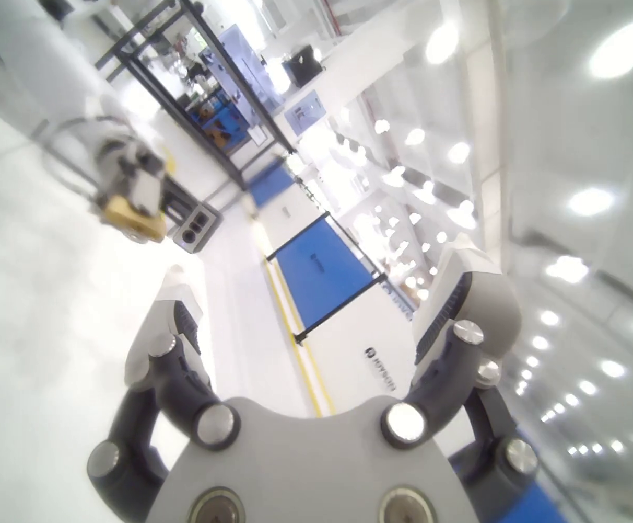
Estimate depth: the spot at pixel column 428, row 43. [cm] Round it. 338 cm
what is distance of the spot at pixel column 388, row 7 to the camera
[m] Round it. 3.23 m
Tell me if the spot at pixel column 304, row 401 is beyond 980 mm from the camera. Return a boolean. True
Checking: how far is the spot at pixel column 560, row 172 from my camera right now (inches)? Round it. 127 in
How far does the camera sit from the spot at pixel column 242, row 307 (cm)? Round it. 223 cm
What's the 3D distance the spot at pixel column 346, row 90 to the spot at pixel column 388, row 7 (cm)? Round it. 121 cm
